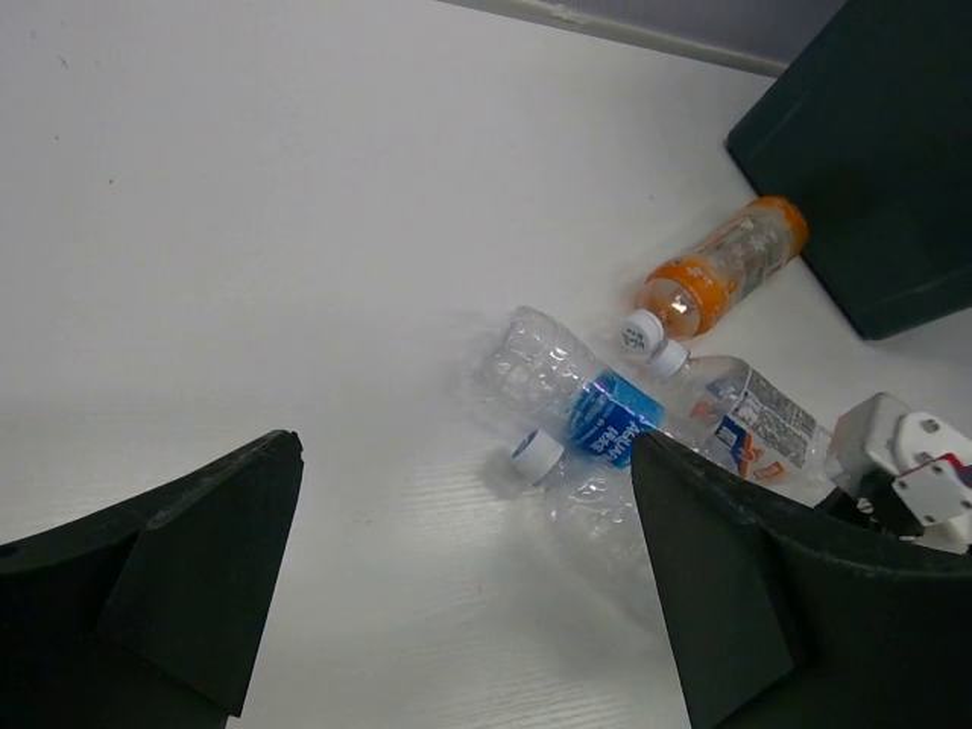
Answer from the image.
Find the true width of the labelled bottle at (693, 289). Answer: Probably around 2.3 in.
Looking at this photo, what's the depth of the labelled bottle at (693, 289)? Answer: The labelled bottle at (693, 289) sits about 17.3 in away.
